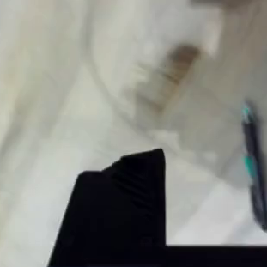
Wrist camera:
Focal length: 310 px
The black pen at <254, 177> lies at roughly 30.7 cm from the camera.
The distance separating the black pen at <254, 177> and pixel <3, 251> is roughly 33.3 cm.
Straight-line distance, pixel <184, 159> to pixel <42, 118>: 15.5 cm.
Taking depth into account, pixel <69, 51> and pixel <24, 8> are 5.6 cm apart.
